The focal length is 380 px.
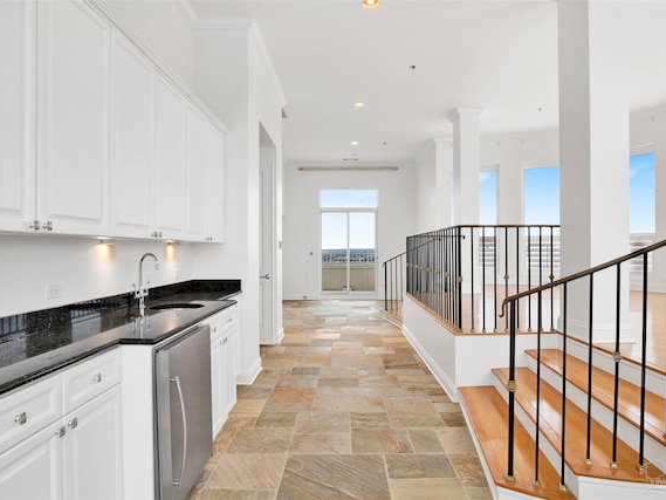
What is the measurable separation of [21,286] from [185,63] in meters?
2.68

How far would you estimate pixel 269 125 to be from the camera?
496cm

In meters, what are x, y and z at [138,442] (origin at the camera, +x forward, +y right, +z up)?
(1.83, -0.93, -0.92)

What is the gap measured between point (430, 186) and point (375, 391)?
5.64m

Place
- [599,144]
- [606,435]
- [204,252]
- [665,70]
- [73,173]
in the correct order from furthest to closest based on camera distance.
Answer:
[665,70], [204,252], [599,144], [606,435], [73,173]

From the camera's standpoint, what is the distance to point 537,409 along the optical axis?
2.16 metres

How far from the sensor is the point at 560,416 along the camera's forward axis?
8.17ft

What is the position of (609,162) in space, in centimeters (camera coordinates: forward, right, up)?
(301, 217, 69)

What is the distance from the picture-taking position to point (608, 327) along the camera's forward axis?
303 cm

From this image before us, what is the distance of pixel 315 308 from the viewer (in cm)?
868

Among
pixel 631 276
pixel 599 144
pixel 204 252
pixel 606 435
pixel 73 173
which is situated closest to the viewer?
pixel 73 173

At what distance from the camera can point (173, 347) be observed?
1.97 meters

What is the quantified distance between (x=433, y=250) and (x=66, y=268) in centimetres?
396

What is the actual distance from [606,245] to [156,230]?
11.0ft

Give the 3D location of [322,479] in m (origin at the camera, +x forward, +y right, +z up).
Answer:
(2.34, -0.06, -1.40)

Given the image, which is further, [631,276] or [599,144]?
[631,276]

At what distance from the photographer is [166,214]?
8.94ft

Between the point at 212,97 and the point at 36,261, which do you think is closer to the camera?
the point at 36,261

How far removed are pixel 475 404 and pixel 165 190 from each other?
2.88 metres

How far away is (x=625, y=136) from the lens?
3.03 metres

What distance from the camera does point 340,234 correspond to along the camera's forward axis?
33.5ft

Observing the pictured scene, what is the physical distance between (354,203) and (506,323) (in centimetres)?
694

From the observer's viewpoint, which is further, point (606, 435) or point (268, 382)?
point (268, 382)
